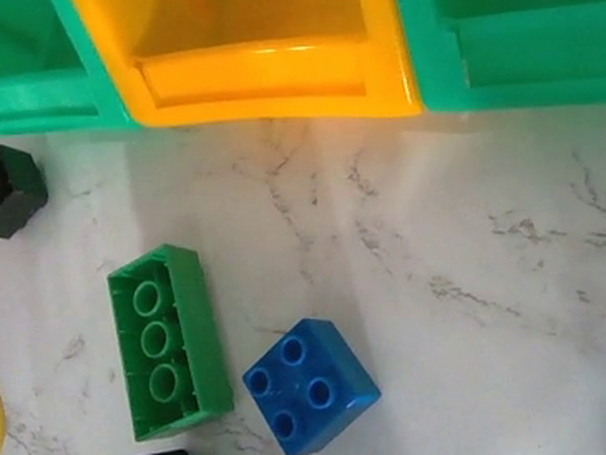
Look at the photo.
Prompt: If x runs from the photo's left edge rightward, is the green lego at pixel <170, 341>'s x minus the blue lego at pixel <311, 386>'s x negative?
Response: Yes.

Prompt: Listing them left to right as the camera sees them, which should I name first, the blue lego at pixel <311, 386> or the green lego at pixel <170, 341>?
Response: The green lego.

